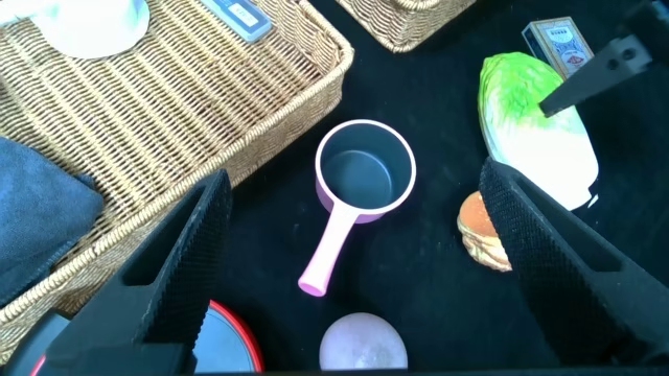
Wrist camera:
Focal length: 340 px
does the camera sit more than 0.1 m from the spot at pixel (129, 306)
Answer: no
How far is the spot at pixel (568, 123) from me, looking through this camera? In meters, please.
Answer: approximately 0.317 m
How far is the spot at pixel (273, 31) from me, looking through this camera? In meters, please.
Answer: approximately 0.374 m
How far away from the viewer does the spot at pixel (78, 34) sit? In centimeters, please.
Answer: approximately 32.4 cm
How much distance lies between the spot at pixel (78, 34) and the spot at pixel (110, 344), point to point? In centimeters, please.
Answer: approximately 37.6 cm
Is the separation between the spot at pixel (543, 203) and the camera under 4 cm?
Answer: no
